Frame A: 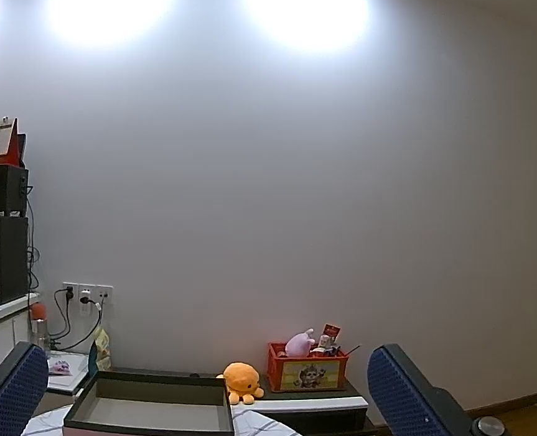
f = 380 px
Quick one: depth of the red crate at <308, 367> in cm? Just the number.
153

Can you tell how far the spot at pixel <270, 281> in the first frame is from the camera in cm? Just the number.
173

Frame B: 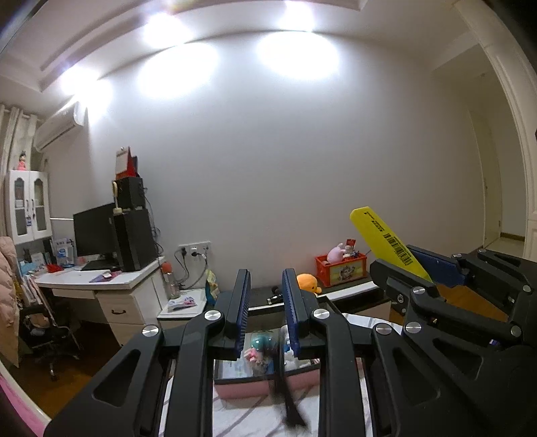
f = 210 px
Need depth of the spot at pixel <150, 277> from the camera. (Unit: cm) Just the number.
111

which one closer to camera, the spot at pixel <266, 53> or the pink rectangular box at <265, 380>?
pink rectangular box at <265, 380>

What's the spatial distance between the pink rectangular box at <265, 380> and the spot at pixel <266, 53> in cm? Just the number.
194

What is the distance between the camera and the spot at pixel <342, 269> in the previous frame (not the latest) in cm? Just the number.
179

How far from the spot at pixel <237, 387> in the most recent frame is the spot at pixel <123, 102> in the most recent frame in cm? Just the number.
199

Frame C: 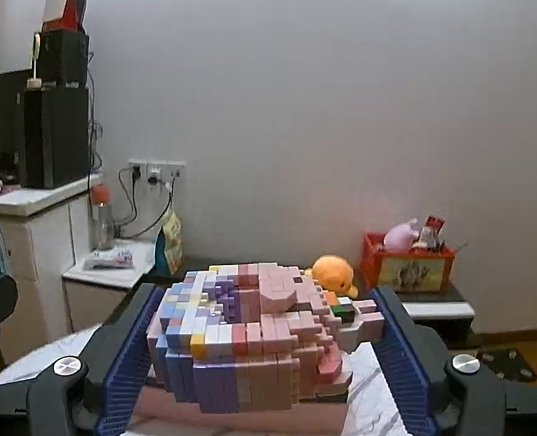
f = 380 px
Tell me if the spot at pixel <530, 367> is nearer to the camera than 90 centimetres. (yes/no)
no

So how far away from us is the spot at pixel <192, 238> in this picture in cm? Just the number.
154

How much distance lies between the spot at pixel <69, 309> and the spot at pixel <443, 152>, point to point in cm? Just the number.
156

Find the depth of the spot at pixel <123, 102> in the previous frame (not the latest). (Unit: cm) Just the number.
125

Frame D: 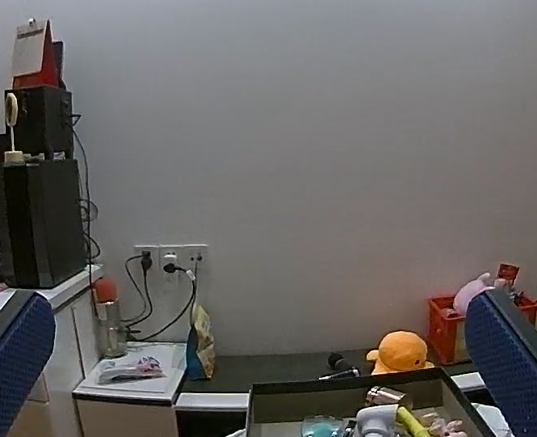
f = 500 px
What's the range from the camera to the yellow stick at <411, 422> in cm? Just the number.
57

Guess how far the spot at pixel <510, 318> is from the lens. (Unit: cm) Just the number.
10

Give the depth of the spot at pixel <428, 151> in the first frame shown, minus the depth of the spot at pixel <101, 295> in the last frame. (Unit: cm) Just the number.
38

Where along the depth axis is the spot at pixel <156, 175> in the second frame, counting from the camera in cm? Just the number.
134

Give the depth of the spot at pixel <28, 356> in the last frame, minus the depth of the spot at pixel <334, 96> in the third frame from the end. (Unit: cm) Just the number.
-128

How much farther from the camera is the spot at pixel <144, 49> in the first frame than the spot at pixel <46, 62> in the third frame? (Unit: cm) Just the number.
56

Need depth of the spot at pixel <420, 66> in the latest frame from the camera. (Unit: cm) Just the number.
153

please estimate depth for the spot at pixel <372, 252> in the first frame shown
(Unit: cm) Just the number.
181

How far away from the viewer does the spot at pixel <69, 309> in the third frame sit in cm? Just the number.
124

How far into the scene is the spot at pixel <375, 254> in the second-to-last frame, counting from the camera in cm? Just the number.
130

